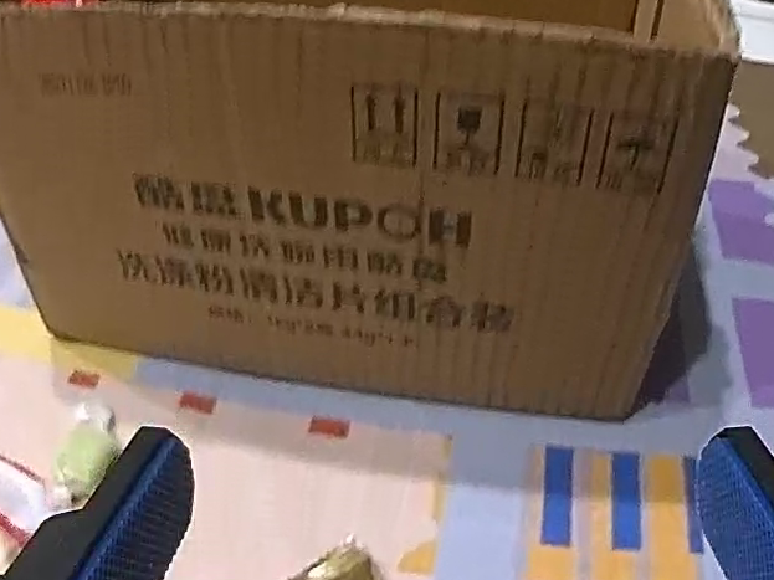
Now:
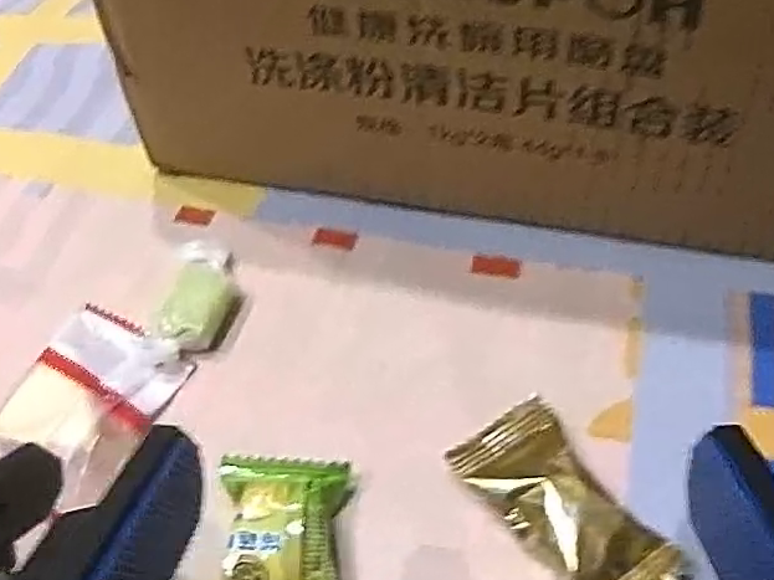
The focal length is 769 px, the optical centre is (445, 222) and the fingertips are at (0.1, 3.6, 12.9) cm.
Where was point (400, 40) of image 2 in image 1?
[235, 252]
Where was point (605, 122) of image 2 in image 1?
[405, 316]
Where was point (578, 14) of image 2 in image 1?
[371, 236]
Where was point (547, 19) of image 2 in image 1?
[347, 239]
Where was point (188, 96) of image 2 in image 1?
[73, 283]
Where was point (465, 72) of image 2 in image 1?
[288, 277]
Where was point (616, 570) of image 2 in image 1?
out of view
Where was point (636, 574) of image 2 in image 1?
out of view
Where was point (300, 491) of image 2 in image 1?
out of view
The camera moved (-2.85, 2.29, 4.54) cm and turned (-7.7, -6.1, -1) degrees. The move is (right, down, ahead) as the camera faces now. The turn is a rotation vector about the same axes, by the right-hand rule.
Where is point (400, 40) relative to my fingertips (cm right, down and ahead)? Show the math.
Same point in image 1: (235, 252)
Lens distortion: small
Without the rotation = (235, 252) rotated by (7.7, 6.1, 1) degrees = (321, 146)
Shift in y = 146 − 40 = 106 px
Pixels from centre = 146 − 222 = -76 px
Depth = (focal length × move down − pixels from centre × move ahead) / shift = (769 × 2.29 − (-76) × 4.54) / 106 = (1761.01 − (-345.04)) / 106 = 2106.05 / 106 = 19.9 cm
Right of the camera = (x − centre x) × depth / focal length = (400 − 445) × 19.9 / 769 = -1.2 cm
Down from the camera = (y − centre y) × depth / focal length = (40 − 222) × 19.9 / 769 = -4.7 cm
Offset = (right, down, depth) − fingertips = (-1.2, -4.7, 19.9) − (0.1, 3.6, 12.9) = (-1.3, -8.3, 7.0) cm
Between the fingers? no
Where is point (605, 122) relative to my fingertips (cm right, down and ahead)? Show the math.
Same point in image 1: (405, 316)
Lens distortion: small
Without the rotation = (405, 316) rotated by (7.7, 6.1, 1) degrees = (486, 212)
Shift in x = 486 − 605 = -119 px
Pixels from centre = 486 − 445 = 41 px
Depth = (focal length × move right − pixels from centre × move ahead) / shift = (769 × (-2.85) − 41 × 4.54) / (-119) = (-2191.65 − 186.14) / (-119) = -2377.79 / (-119) = 20.0 cm
Right of the camera ≈ 4.3 cm
Down from the camera ≈ -2.7 cm
Offset = (right, down, depth) − fingertips = (4.3, -2.7, 20.0) − (0.1, 3.6, 12.9) = (4.2, -6.3, 7.1) cm
Between the fingers? no
